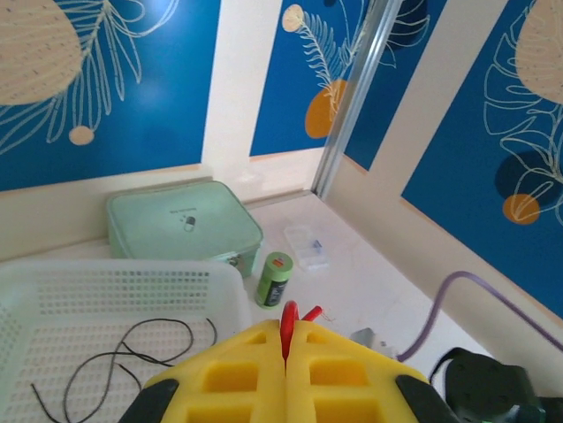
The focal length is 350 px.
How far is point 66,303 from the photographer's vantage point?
1.723 feet

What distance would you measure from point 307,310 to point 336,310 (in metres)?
0.061

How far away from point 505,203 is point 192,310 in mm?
628

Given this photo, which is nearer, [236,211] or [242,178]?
[236,211]

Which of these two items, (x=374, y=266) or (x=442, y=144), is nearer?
(x=442, y=144)

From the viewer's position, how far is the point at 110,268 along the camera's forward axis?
521mm

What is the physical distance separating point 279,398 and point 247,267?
0.627 meters

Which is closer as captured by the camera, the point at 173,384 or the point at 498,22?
the point at 173,384

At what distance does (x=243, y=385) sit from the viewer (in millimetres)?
73

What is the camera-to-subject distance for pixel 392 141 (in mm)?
847

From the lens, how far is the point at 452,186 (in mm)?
754

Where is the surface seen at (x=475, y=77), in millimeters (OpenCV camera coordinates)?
(380, -263, 676)

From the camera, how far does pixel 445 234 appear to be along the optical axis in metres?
0.787

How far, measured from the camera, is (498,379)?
0.292 m

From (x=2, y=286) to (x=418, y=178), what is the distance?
0.801 metres

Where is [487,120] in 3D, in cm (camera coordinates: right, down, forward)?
(40.3, -17.7, 67.5)

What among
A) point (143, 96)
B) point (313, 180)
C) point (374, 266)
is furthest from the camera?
point (313, 180)

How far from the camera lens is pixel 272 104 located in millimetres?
774

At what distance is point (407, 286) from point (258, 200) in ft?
1.415

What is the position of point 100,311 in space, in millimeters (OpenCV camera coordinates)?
(-287, 158, 547)

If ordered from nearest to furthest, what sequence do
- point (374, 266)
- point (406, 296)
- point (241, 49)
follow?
point (241, 49), point (406, 296), point (374, 266)

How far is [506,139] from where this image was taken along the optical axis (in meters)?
0.655

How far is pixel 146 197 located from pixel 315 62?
464 mm
